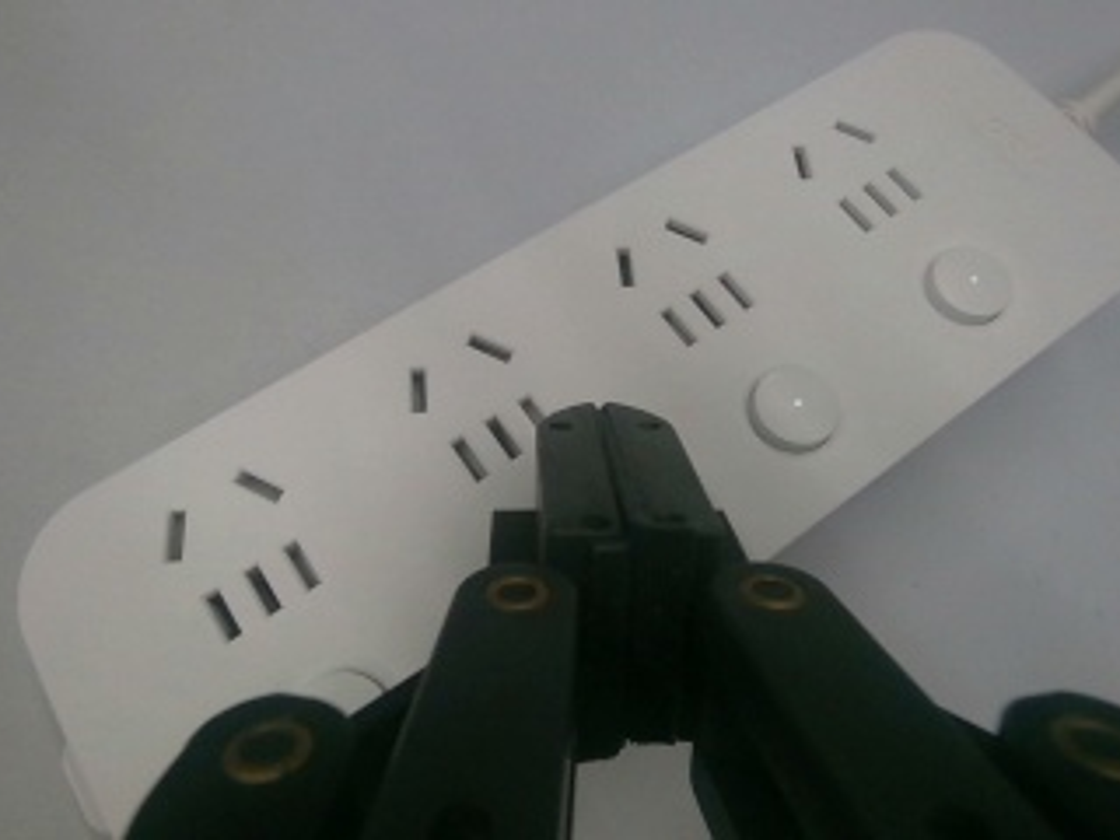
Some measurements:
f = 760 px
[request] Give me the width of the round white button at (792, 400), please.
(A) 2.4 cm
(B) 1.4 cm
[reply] (B) 1.4 cm
